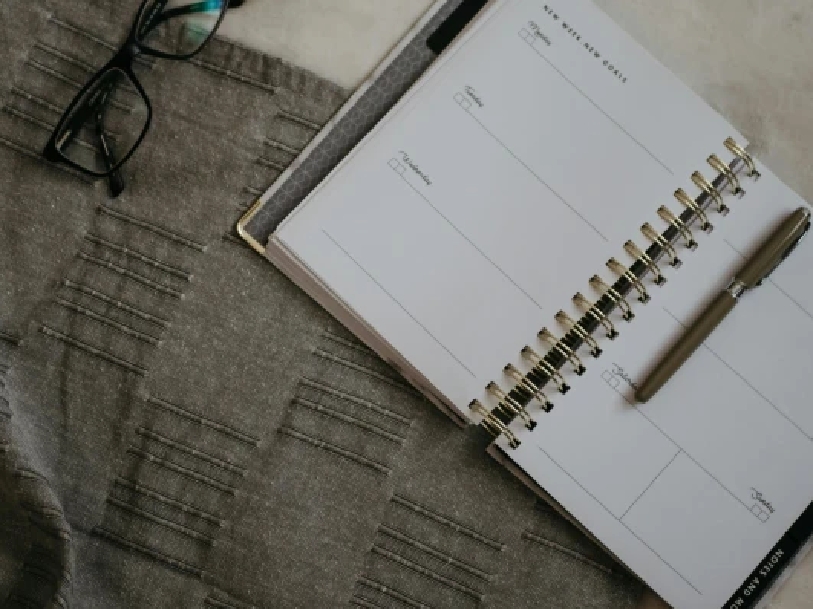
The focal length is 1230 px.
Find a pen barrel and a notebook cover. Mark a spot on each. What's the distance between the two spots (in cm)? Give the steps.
Pen barrel: at (686, 345), depth ≈ 65.7 cm
Notebook cover: at (378, 92), depth ≈ 68.7 cm
Offset in the image plane ≈ 21.7 cm
Depth offset = 68.7 - 65.7 = 3.0 cm
Total distance = √(offset in the image plane² + depth offset²) = √(21.7² + 3.0²) = 21.9 cm
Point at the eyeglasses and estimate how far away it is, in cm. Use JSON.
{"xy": [118, 86], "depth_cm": 68.2}
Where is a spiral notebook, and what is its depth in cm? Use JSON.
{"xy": [597, 286], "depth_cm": 66.6}
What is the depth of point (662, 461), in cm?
66.7
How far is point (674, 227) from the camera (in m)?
0.669
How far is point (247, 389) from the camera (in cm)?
67.5
